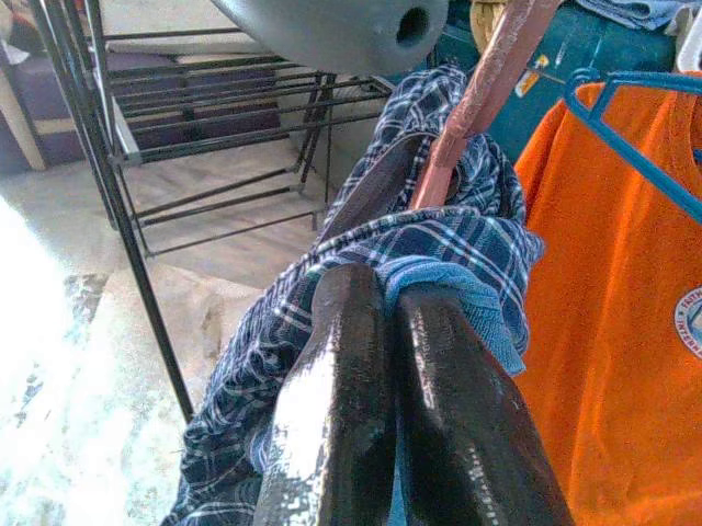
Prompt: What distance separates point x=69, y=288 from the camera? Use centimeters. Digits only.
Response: 104.1

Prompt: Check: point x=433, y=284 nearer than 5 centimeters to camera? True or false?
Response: false

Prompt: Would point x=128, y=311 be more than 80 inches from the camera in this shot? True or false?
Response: false

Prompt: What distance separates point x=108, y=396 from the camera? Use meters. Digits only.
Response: 0.852

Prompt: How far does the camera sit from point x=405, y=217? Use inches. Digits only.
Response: 4.5

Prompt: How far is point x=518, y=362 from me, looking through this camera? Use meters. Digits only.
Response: 0.097

